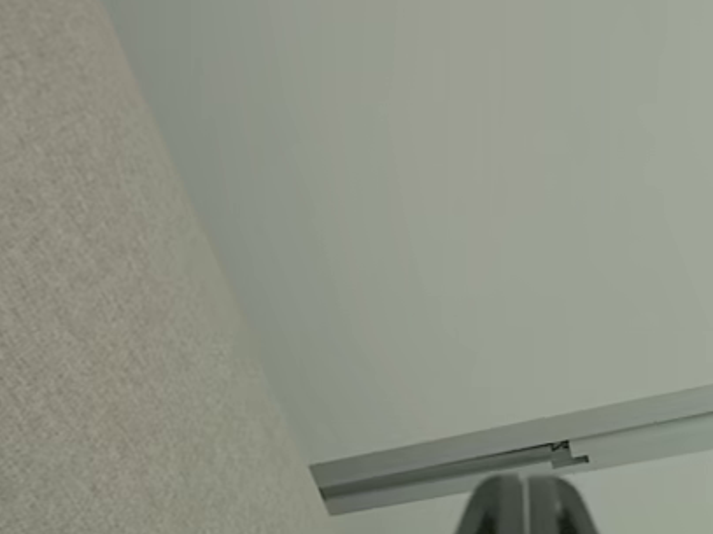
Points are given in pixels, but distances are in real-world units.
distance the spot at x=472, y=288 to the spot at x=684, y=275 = 17.3 cm
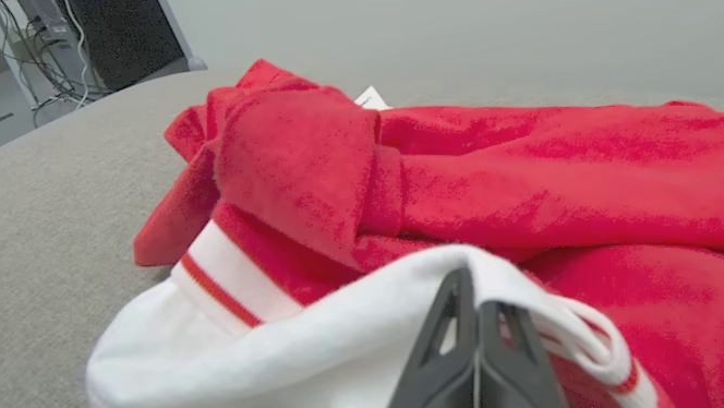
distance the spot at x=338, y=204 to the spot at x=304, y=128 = 2.3 cm
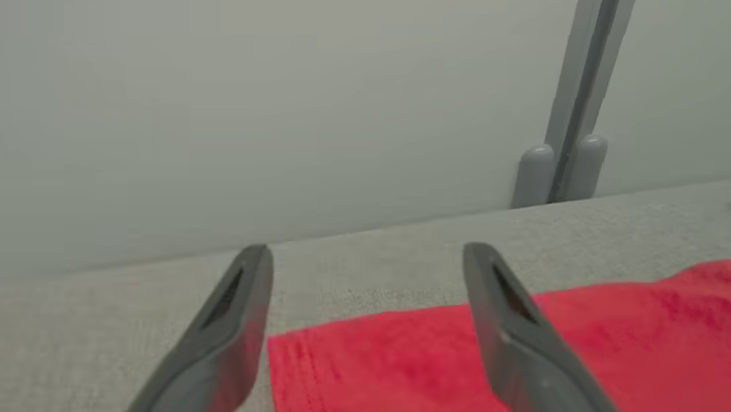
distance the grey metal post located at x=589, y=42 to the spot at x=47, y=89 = 52.1 cm
